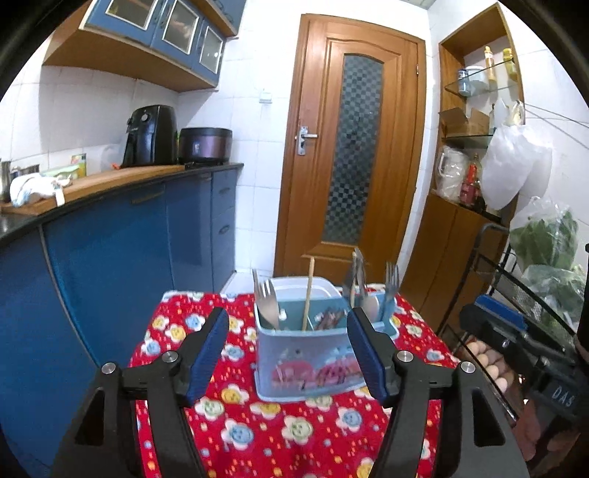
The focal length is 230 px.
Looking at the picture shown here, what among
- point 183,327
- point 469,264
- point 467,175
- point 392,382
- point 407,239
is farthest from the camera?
point 407,239

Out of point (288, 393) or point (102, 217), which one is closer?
point (288, 393)

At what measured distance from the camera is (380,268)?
1528 millimetres

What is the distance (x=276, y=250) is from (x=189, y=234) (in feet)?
2.46

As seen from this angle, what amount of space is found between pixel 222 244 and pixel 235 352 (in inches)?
41.61

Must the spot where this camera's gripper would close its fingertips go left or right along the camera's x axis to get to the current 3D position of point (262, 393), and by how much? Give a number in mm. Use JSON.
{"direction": "left", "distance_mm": 38}

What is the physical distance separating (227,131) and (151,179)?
68.4 centimetres

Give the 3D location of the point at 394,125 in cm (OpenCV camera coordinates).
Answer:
(65.1, -78.8, 115.1)

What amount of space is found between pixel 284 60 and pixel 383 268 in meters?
1.57

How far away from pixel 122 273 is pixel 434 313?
51.96 inches

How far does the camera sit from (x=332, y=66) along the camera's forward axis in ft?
3.38

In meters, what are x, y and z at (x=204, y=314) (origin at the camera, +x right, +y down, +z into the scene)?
(-0.167, 0.124, 0.414)

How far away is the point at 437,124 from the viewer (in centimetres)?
102.5

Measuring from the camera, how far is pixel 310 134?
1.23 meters

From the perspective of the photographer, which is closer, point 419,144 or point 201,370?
point 201,370

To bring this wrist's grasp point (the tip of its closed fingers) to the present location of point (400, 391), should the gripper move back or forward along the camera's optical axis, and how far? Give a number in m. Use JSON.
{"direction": "back", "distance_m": 0.071}

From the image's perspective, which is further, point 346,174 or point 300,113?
point 346,174

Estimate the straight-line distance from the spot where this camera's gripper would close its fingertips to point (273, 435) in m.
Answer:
0.21

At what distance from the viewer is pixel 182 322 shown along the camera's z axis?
0.39 meters

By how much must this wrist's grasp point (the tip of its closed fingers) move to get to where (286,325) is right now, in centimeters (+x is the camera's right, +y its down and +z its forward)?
(-0.4, 6.3, 15.8)

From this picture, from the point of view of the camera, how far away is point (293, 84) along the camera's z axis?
1.11m

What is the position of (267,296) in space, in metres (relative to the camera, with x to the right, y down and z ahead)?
(-0.026, 0.050, 0.255)

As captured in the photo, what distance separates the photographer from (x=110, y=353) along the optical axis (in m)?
0.44

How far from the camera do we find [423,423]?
1.69 inches

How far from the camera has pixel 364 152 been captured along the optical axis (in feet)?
4.10

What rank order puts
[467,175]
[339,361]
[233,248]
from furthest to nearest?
[233,248], [467,175], [339,361]

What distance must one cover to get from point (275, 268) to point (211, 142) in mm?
943
